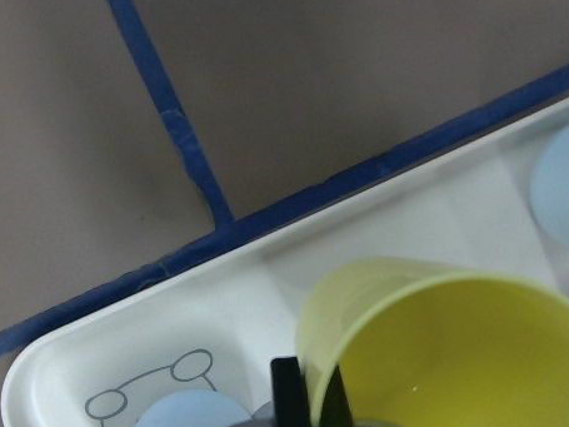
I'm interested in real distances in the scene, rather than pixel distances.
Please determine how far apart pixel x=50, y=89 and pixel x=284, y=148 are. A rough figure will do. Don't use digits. ten centimetres
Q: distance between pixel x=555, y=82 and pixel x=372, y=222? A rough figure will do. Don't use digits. ten centimetres
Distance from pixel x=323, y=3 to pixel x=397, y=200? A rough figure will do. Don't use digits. nine centimetres
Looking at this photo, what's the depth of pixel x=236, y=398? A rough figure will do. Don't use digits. twenty-six centimetres
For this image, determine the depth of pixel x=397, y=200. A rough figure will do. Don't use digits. twenty-five centimetres
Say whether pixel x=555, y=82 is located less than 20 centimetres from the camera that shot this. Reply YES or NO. NO
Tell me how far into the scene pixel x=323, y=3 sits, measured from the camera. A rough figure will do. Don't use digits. twenty-four centimetres
